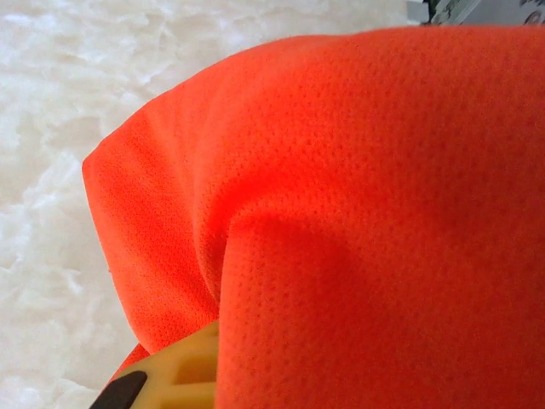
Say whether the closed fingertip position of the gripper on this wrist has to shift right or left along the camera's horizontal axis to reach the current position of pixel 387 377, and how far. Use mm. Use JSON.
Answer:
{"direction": "right", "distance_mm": 19}

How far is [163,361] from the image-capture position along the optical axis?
6.7 cm

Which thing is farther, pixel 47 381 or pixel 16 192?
pixel 16 192

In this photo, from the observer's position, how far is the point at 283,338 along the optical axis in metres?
0.056

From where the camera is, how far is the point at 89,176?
0.125 m

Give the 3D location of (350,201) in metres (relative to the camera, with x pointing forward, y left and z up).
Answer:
(0.063, -0.015, 0.001)

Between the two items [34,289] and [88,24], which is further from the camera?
[88,24]

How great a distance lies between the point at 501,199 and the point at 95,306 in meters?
0.231

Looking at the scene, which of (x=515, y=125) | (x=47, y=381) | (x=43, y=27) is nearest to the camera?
(x=515, y=125)

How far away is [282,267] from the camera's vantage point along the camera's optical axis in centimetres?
6.1

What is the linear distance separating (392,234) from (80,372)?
22.5cm

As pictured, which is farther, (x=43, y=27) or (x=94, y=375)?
(x=43, y=27)

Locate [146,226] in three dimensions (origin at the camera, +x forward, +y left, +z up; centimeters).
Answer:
(11.8, 4.5, -0.6)

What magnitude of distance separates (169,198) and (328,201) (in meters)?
0.069

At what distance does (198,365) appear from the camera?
0.067 meters

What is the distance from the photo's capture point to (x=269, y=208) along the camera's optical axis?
0.069 m

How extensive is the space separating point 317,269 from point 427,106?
35 mm

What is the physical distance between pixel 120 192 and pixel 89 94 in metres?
0.167

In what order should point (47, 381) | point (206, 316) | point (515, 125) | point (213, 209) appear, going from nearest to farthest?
point (515, 125)
point (213, 209)
point (206, 316)
point (47, 381)

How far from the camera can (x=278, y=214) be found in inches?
2.66

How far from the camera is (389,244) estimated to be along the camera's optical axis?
0.061m

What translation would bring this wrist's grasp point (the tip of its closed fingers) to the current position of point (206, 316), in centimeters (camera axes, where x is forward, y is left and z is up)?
(1.8, 2.3, -0.1)

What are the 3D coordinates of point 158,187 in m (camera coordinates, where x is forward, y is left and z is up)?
(0.117, 0.040, 0.007)

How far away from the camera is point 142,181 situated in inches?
4.72

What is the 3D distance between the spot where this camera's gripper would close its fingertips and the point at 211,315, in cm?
2.7

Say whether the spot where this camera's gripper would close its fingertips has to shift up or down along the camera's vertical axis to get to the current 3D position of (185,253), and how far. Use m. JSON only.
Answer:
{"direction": "up", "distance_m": 0.020}

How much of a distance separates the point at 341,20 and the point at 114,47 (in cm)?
18.8
